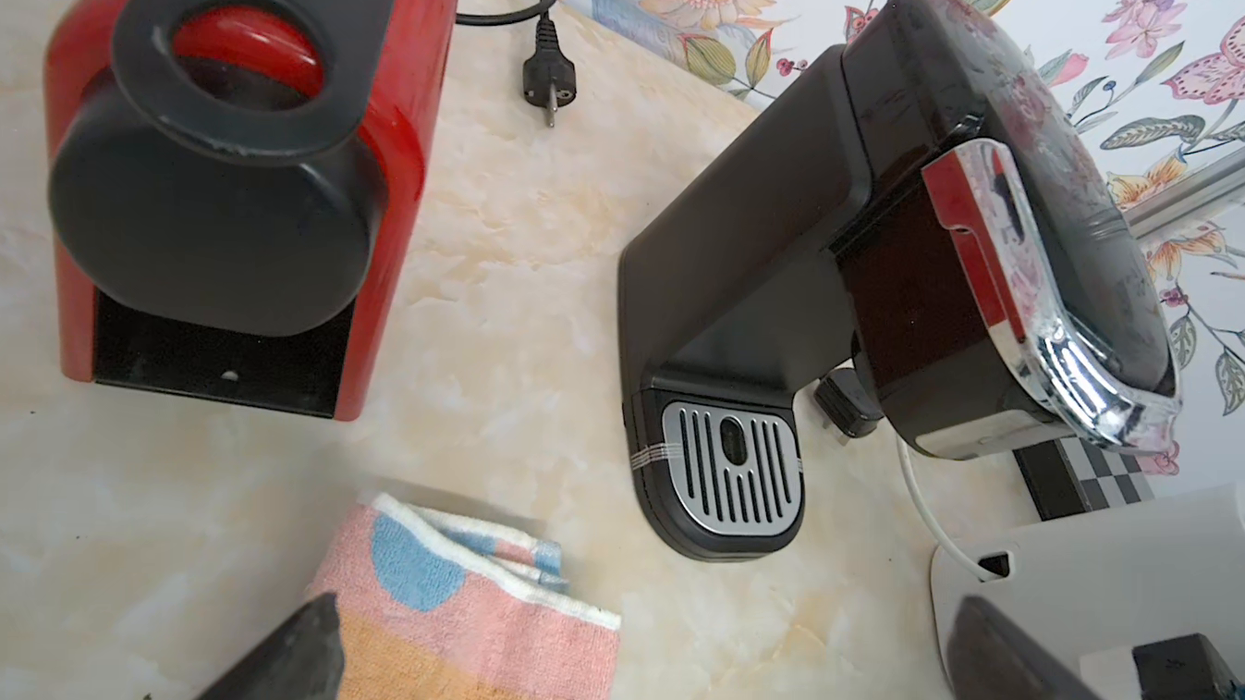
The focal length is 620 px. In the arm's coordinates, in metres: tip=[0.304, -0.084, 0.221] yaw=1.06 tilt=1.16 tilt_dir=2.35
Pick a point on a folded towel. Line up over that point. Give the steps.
Folded towel: at (464, 665)
Where the gripper would land: (389, 699)
Gap right in the picture ~ 0.025 m
Gap up in the picture ~ 0.011 m
Picture right, in the arm's axes = (cos(yaw), sin(yaw)) = (cos(1.06), sin(1.06)) = (0.489, 0.872)
Picture up, in the arm's axes = (-sin(yaw), cos(yaw)) = (-0.872, 0.489)
Move = gap right * picture right + gap up * picture up = 0.025 * (0.489, 0.872) + 0.011 * (-0.872, 0.489) = (0.003, 0.027) m
Goal = tip + move = (0.304, -0.084) + (0.003, 0.027) = (0.307, -0.057) m
Length of the move = sqrt(0.003**2 + 0.027**2) = 0.027 m
Lined up to begin with (within 0.02 m)? 0.027 >= 0.02, so no
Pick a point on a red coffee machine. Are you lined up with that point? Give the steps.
Red coffee machine: at (253, 79)
Where the gripper would land: (389, 699)
Gap right in the picture ~ -0.082 m
Gap up in the picture ~ 0.091 m
Picture right, in the arm's axes = (cos(yaw), sin(yaw)) = (cos(1.06), sin(1.06)) = (0.489, 0.872)
Picture up, in the arm's axes = (-sin(yaw), cos(yaw)) = (-0.872, 0.489)
Move = gap right * picture right + gap up * picture up = -0.082 * (0.489, 0.872) + 0.091 * (-0.872, 0.489) = (-0.119, -0.027) m
Goal = tip + move = (0.304, -0.084) + (-0.119, -0.027) = (0.185, -0.111) m
Length of the move = sqrt((-0.119)**2 + (-0.027)**2) = 0.122 m
Lined up (within 0.02 m)? 0.122 >= 0.02, so no
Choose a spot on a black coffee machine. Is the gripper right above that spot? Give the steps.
Black coffee machine: at (877, 281)
Where the gripper would land: (389, 699)
Gap right in the picture ~ 0.134 m
Gap up in the picture ~ 0.133 m
Picture right, in the arm's axes = (cos(yaw), sin(yaw)) = (cos(1.06), sin(1.06)) = (0.489, 0.872)
Picture up, in the arm's axes = (-sin(yaw), cos(yaw)) = (-0.872, 0.489)
Move = gap right * picture right + gap up * picture up = 0.134 * (0.489, 0.872) + 0.133 * (-0.872, 0.489) = (-0.050, 0.182) m
Goal = tip + move = (0.304, -0.084) + (-0.050, 0.182) = (0.254, 0.098) m
Length of the move = sqrt((-0.050)**2 + 0.182**2) = 0.189 m
Lined up (within 0.02 m)? 0.189 >= 0.02, so no
